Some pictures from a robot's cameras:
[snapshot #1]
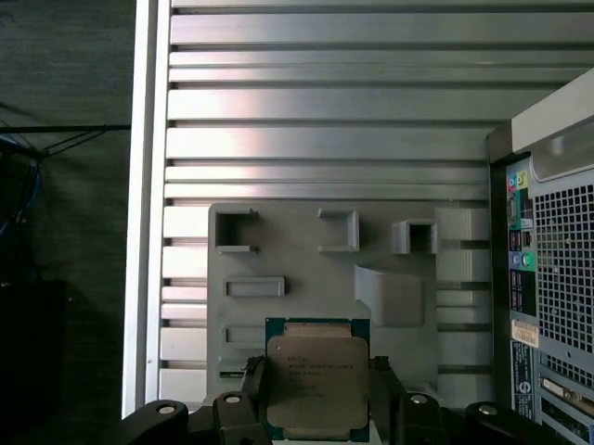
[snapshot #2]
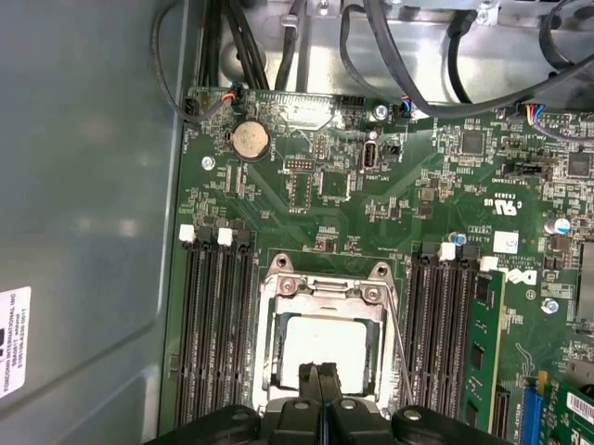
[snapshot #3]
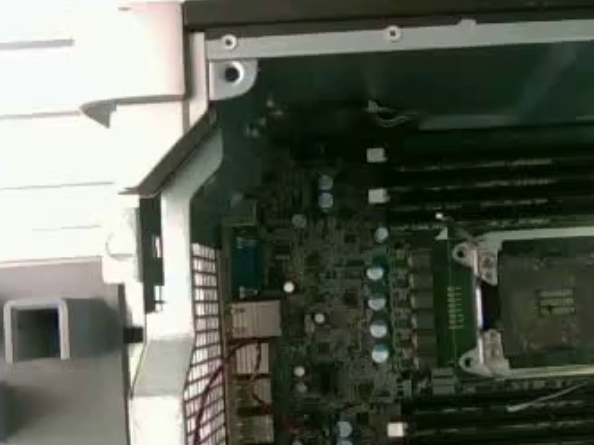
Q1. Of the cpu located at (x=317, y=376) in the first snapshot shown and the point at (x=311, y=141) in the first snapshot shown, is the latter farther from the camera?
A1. Yes.

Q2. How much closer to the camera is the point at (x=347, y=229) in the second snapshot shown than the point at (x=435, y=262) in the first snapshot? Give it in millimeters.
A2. 148 mm.

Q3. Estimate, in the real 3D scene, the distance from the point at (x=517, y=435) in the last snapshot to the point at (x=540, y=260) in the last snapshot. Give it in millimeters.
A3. ~90 mm.

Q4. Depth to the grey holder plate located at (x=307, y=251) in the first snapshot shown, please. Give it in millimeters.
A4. ~353 mm.

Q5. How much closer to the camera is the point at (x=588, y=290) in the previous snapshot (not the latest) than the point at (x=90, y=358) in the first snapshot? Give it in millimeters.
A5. 1001 mm.

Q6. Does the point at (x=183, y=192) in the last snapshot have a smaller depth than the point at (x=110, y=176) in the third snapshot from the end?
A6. Yes.

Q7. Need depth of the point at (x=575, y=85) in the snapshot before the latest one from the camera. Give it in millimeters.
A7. ~210 mm.

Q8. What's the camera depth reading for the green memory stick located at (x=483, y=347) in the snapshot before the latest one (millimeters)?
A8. ~180 mm.

